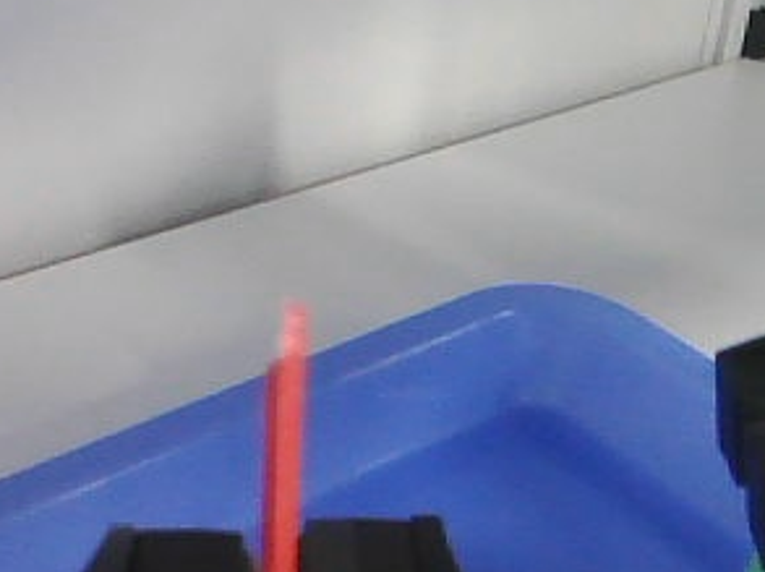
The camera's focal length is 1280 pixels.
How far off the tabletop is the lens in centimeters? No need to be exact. 25 cm.
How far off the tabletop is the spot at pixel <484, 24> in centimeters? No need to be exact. 5 cm.
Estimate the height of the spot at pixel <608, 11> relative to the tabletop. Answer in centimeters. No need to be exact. 4 cm.
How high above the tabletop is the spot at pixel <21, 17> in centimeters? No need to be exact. 9 cm.
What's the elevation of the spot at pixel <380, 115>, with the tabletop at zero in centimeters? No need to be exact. 2 cm.
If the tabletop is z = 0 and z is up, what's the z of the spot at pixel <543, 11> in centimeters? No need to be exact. 5 cm.
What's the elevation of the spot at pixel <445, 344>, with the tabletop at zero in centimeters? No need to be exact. 3 cm.
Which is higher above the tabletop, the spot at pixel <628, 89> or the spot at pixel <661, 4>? The spot at pixel <661, 4>.
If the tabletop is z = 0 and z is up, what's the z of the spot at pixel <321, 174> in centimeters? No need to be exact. 0 cm.
